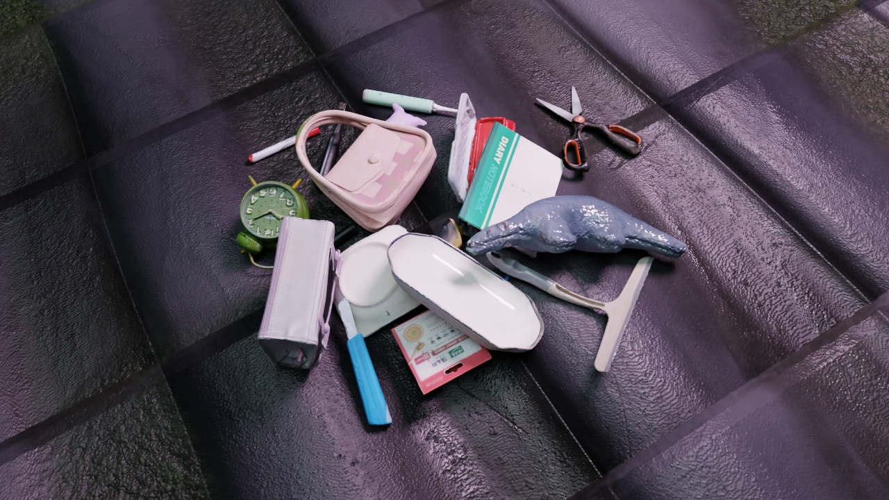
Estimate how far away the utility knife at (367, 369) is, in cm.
96.7
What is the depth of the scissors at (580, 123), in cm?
117.8
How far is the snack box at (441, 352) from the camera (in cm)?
95.7
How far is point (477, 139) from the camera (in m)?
1.078
